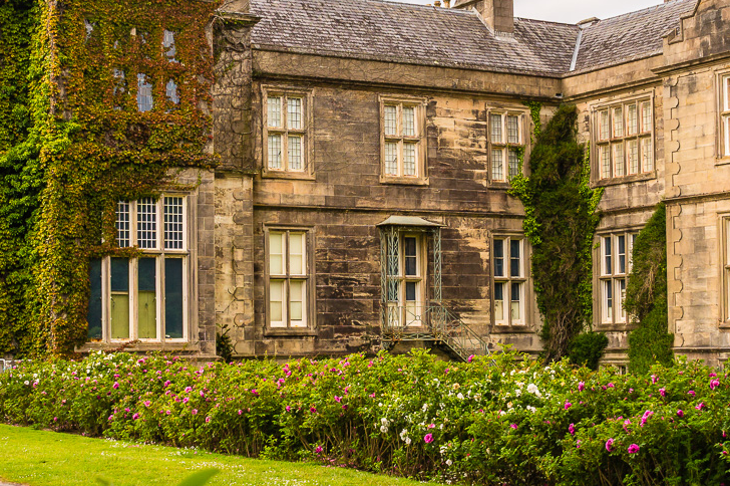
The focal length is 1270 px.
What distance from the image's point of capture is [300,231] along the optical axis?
1036 inches

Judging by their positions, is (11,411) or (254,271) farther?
(254,271)

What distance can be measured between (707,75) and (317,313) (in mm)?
9071

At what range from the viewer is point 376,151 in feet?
89.5

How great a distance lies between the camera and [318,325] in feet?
86.2

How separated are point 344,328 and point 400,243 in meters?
2.40

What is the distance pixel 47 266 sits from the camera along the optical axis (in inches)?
888

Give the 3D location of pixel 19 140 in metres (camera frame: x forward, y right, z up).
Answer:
(23.67, -6.48, 1.93)

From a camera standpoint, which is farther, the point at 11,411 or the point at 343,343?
the point at 343,343

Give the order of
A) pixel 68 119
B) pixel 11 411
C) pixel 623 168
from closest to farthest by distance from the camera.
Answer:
1. pixel 11 411
2. pixel 68 119
3. pixel 623 168

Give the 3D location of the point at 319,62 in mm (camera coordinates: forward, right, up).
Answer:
(26593, -962, 3785)

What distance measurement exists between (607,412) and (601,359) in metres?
16.9

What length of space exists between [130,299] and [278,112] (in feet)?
18.1

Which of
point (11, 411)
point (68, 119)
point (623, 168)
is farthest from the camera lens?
point (623, 168)

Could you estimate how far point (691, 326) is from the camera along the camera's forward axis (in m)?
23.4

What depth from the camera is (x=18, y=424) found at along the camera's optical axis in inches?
724

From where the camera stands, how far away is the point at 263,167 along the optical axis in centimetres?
2598

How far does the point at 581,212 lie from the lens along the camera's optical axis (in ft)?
91.3

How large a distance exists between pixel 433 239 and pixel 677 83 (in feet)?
21.2

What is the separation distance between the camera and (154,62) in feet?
77.4

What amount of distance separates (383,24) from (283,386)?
55.4 feet

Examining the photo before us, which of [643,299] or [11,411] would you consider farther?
[643,299]

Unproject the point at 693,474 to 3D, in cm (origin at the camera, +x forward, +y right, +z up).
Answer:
(945, 243, -171)
